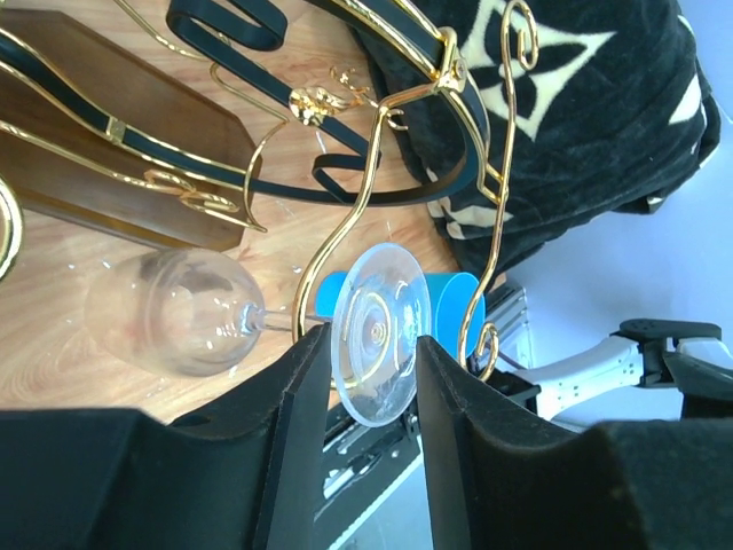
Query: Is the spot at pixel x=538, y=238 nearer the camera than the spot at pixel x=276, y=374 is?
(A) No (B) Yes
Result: A
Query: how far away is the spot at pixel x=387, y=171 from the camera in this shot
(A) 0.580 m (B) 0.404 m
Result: A
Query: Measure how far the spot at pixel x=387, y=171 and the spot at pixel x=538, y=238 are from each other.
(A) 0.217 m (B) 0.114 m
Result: A
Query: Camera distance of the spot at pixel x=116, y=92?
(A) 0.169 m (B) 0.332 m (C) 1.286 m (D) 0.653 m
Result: B
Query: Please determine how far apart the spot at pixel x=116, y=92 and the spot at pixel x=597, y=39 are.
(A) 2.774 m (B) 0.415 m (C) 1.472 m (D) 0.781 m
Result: B
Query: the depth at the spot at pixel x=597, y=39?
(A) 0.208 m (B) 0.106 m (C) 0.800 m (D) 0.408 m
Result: D
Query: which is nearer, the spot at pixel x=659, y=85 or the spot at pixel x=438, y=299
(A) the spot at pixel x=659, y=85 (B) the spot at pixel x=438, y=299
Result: B
